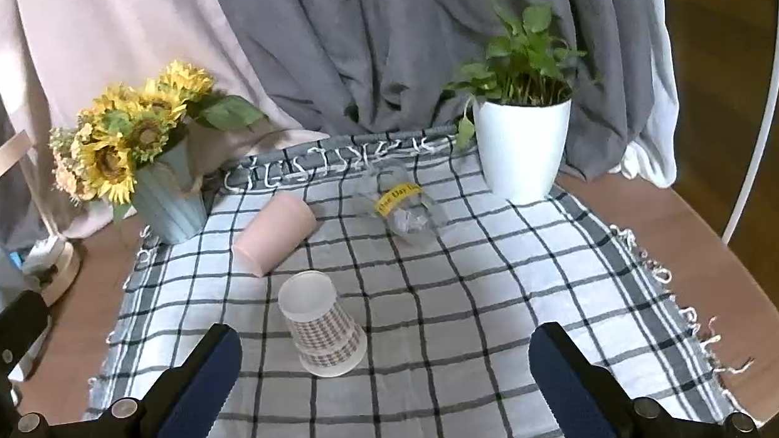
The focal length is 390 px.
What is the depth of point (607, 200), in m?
0.531
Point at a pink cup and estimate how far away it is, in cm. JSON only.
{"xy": [286, 219], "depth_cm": 50.5}
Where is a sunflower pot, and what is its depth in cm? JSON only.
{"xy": [168, 202], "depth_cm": 53.8}
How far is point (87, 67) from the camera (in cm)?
48.3
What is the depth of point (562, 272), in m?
0.429
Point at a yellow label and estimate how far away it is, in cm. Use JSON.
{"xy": [402, 190], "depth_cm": 49.1}
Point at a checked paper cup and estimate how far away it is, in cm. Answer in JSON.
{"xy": [328, 340], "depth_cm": 34.5}
